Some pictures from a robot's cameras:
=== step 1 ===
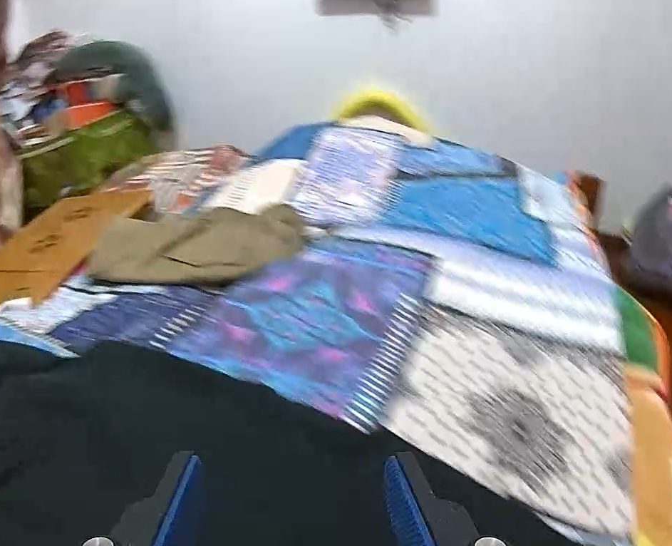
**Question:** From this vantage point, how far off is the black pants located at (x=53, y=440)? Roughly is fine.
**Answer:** approx. 10 inches

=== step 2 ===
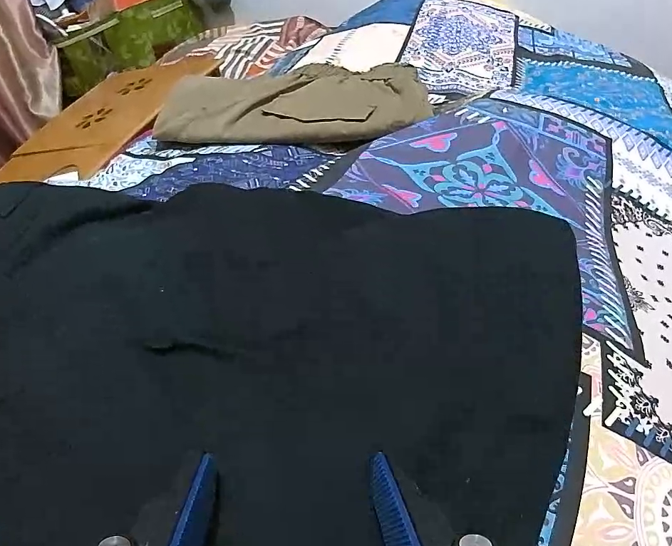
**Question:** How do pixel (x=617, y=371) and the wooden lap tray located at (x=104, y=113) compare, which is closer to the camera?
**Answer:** pixel (x=617, y=371)

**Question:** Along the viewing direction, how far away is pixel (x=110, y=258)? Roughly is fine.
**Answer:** approx. 9 inches

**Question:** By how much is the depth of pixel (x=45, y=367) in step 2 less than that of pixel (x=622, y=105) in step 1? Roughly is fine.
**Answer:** 46 inches

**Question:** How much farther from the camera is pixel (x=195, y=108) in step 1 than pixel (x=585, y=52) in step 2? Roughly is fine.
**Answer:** 47 inches

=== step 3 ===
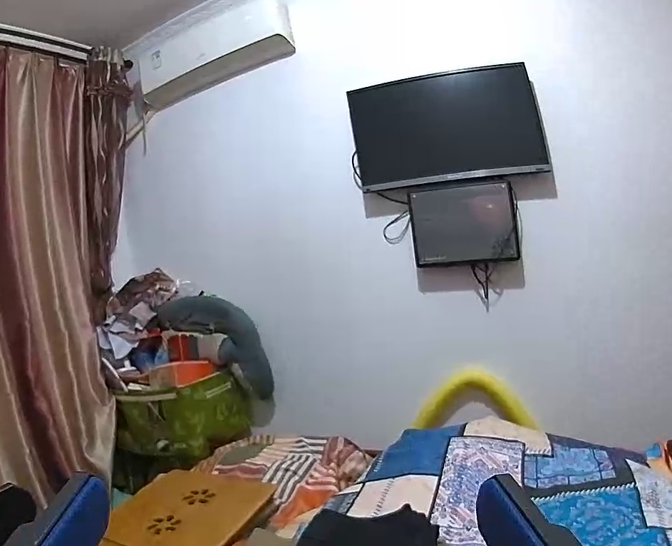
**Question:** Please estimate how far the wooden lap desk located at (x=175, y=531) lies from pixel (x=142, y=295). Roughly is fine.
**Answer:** approx. 57 inches

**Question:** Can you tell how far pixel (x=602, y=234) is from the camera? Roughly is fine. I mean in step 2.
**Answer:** approx. 11 inches

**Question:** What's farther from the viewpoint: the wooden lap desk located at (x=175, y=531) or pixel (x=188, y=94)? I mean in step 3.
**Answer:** pixel (x=188, y=94)

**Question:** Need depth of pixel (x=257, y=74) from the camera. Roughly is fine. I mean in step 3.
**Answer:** approx. 76 inches

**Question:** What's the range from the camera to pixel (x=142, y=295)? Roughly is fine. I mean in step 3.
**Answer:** approx. 79 inches

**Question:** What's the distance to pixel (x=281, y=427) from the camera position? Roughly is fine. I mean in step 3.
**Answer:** approx. 76 inches

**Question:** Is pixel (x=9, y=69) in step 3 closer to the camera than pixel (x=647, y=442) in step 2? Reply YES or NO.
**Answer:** NO

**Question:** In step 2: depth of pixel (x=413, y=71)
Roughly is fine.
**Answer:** approx. 20 inches

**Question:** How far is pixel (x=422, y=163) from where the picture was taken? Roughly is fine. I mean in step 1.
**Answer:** approx. 32 inches

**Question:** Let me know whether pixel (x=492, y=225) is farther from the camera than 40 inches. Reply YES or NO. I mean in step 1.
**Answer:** NO

